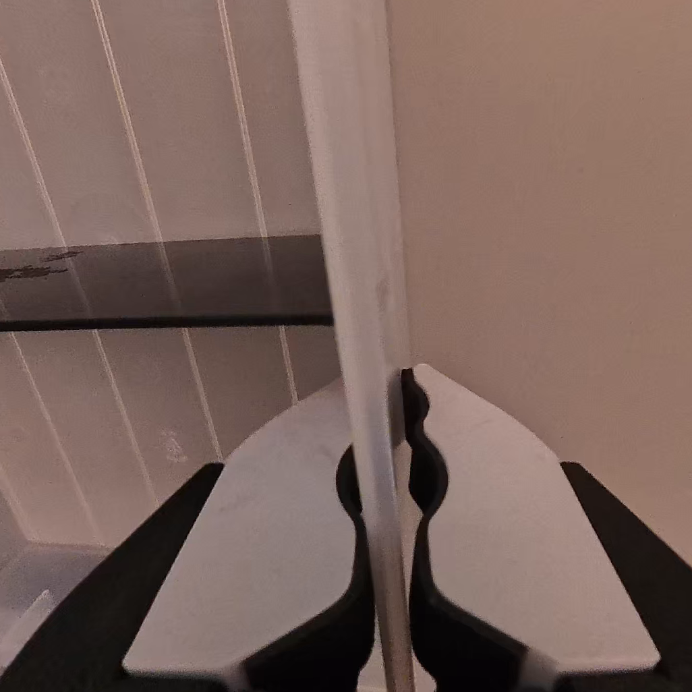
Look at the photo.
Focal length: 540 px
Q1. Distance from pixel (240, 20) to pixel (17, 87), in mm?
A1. 69 millimetres.

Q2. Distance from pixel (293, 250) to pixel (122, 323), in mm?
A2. 50 millimetres.

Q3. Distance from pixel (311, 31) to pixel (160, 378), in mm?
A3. 152 millimetres.

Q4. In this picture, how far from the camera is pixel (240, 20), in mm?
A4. 152 millimetres.

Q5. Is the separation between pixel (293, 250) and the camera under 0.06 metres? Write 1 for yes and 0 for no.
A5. 0

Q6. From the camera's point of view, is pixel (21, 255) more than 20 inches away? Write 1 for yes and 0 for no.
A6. 0

